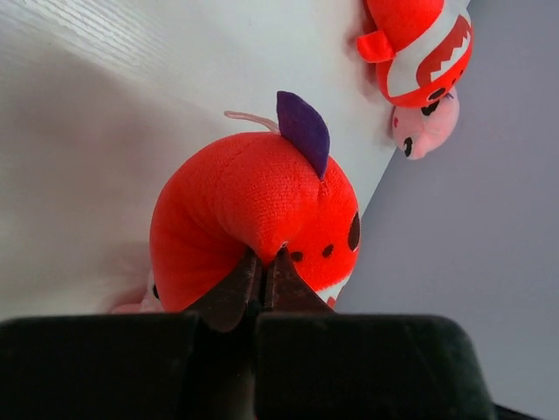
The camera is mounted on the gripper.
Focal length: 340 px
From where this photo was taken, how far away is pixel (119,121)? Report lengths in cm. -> 21.5 cm
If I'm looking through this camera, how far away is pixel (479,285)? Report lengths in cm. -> 57.2 cm
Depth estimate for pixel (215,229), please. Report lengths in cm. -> 14.1 cm
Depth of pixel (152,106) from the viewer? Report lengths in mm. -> 227 mm
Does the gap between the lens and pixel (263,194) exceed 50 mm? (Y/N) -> Y
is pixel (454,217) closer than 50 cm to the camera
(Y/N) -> N
